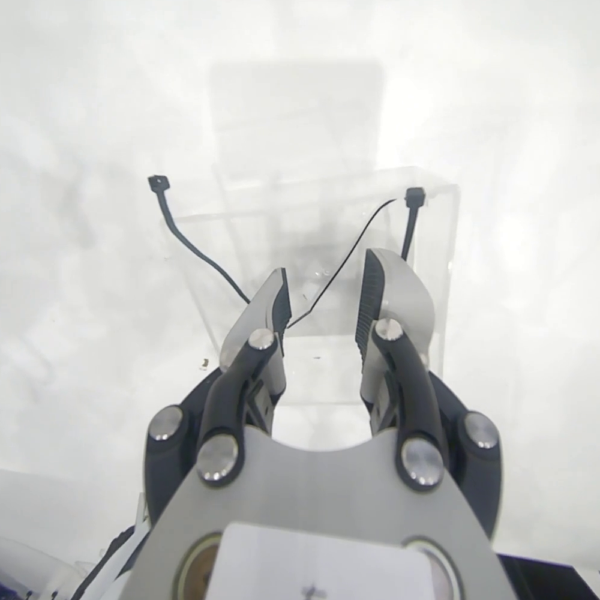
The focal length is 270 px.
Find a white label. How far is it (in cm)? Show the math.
Location: (263, 565)
Edge pixels: (215, 564), (429, 564)
Apparent size = 429 - 215 = 214 px
Real size ≈ 3.4 cm
Depth = focal length * real size / apparent size = 270 * 3.4 / 214 = 4.3 cm
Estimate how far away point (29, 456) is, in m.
0.248
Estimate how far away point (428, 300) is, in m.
0.092
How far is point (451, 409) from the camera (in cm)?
7.2
